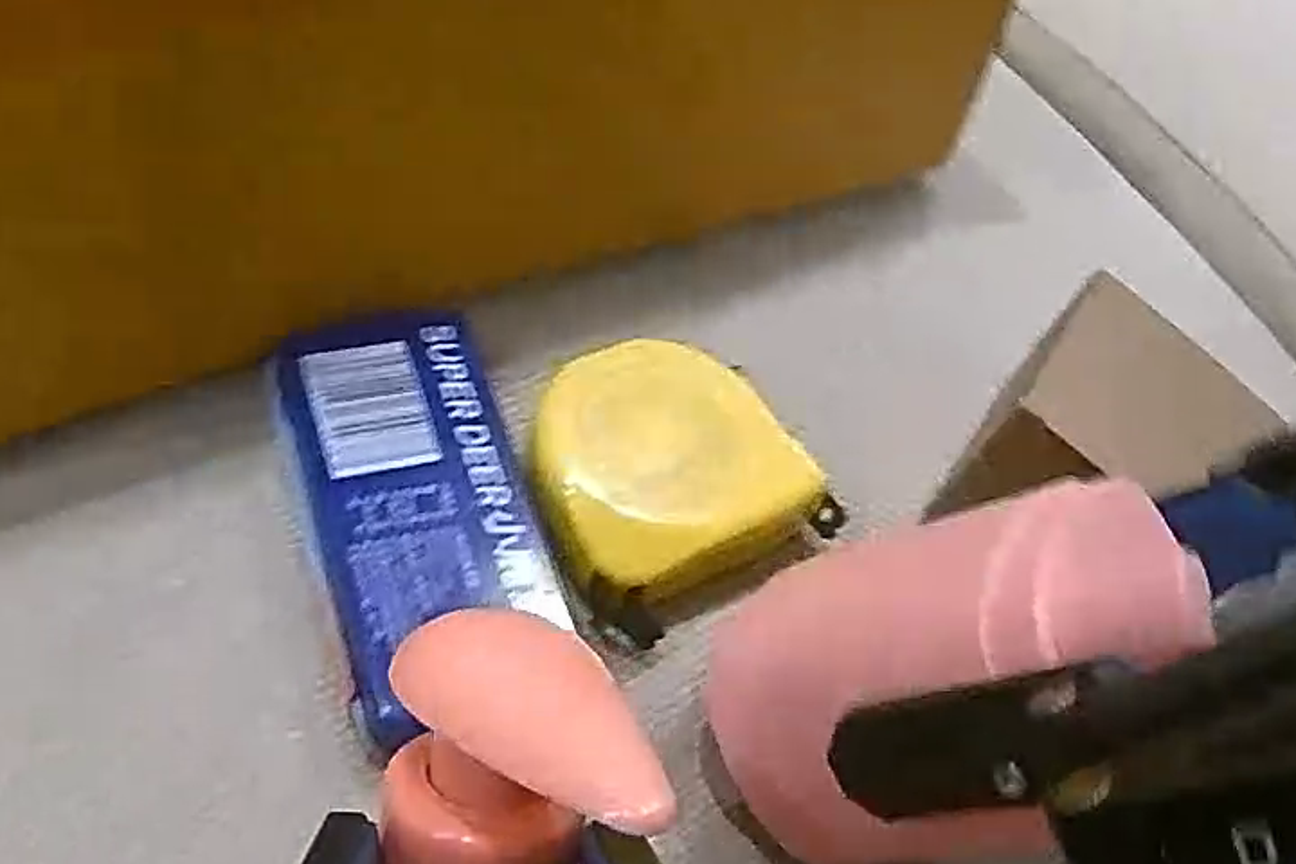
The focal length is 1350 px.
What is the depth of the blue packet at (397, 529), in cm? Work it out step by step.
Physical size ≈ 4.1 cm
Edge pixels: (317, 553), (528, 491)
Size in the image = sqrt((528 - 317)^2 + (553 - 491)^2) = 220 px
Depth = focal length * physical size / size in the image = 1350 * 4.1 / 220 = 25.2 cm
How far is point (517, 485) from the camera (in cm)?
25.3
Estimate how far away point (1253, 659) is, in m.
0.13
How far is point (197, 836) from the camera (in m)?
0.22
